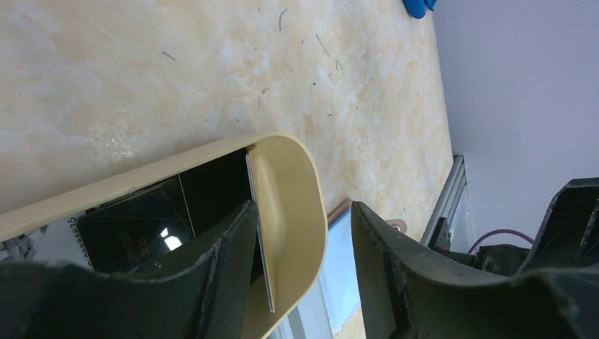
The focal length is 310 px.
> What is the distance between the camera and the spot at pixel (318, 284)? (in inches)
10 in
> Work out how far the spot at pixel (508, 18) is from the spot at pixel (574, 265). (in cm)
54 cm
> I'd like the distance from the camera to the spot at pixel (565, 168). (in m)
0.61 m
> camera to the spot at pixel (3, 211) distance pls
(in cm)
12 cm
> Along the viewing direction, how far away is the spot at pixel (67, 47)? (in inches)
5 in
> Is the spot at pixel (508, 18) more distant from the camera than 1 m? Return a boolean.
false
